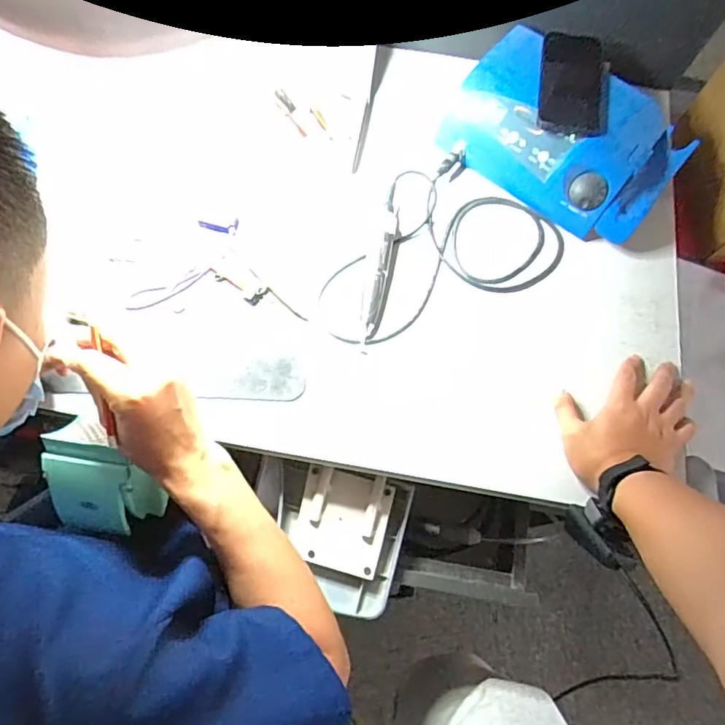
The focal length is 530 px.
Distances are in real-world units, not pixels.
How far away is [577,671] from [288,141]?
1385mm

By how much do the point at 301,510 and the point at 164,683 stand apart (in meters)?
0.290

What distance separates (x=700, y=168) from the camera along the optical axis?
79.2 centimetres

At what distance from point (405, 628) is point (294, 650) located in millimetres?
990

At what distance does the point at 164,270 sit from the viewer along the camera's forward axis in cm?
60.6

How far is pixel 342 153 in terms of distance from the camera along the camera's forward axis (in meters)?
0.685

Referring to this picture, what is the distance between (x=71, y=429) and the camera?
1.618ft

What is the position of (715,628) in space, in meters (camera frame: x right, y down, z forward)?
(0.197, 0.148, 0.295)

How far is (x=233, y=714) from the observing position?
31.7 centimetres

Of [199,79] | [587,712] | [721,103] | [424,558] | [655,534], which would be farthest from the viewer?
[587,712]

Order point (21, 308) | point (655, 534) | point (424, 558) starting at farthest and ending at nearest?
point (424, 558) → point (655, 534) → point (21, 308)

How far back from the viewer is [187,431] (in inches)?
17.96

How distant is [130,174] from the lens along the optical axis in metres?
0.634

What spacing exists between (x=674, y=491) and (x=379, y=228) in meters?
0.398

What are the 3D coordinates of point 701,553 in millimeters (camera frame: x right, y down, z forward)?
(227, 128, 355)

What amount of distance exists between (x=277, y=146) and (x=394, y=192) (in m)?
0.163

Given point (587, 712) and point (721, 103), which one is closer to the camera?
point (721, 103)

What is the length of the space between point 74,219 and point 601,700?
152.0cm

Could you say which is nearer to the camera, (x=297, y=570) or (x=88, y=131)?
(x=297, y=570)

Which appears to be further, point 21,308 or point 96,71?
point 96,71

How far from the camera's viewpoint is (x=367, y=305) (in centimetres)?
58.9

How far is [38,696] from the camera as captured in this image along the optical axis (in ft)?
0.828

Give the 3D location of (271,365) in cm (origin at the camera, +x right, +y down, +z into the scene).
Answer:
(-9.8, 0.3, 57.3)
